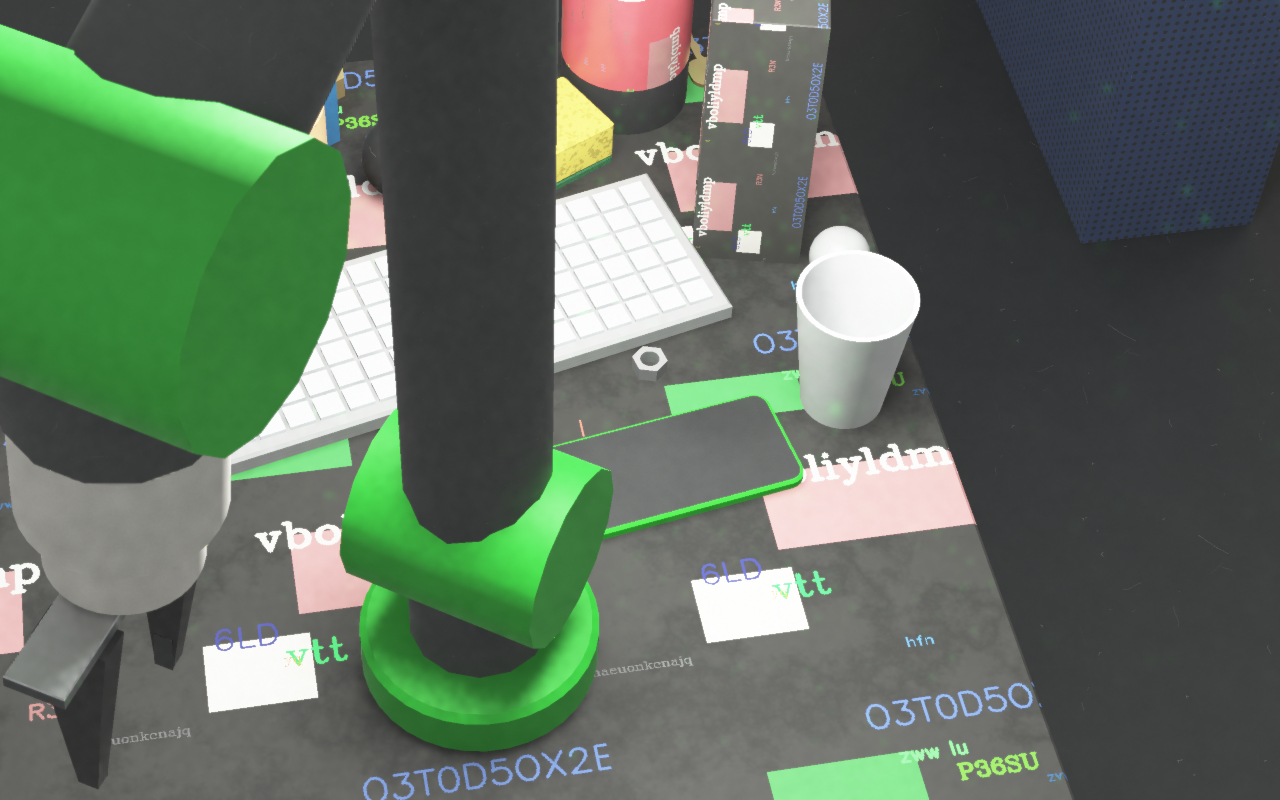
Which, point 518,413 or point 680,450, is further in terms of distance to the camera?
point 680,450

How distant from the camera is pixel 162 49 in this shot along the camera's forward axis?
0.71m

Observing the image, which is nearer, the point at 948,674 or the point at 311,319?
the point at 311,319

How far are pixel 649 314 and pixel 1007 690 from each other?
334 mm

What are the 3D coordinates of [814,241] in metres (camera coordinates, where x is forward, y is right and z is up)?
(1.542, 0.112, 0.102)

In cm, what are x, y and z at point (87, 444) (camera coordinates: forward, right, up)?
(74.2, -17.1, -1.4)

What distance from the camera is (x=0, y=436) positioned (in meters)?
1.45

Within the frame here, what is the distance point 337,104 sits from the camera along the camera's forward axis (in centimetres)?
159.8

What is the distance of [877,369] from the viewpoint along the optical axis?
1.43 m

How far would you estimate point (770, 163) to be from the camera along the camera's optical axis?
149.9 cm

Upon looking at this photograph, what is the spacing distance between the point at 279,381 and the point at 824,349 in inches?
27.84

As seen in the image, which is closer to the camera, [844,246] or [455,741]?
[455,741]

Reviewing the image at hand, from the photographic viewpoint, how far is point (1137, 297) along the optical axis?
2823 mm

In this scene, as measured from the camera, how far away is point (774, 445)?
4.784ft

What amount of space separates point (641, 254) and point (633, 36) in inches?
5.80

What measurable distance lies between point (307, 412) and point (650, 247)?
0.833 feet

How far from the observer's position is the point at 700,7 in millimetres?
3123
